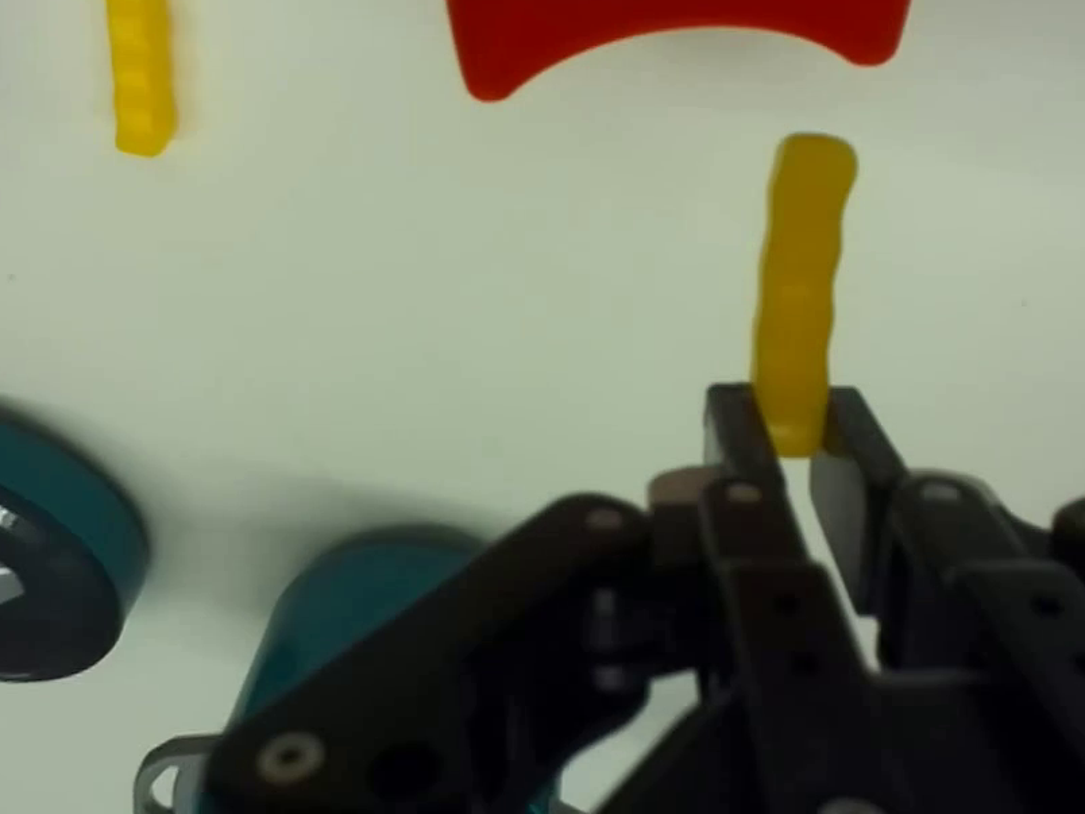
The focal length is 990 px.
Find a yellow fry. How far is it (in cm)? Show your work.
Position in the image: (800, 261)
Endpoints: (759, 290), (833, 299)
Span in the image = √((833 - 759)² + (299 - 290)²) = 75 px
Actual span ≈ 1.2 cm
Depth = focal length × actual span / span in the image = 990 × 1.2 / 75 = 15.8 cm
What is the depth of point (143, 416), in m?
0.32
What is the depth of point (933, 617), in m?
0.11
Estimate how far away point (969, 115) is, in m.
0.24
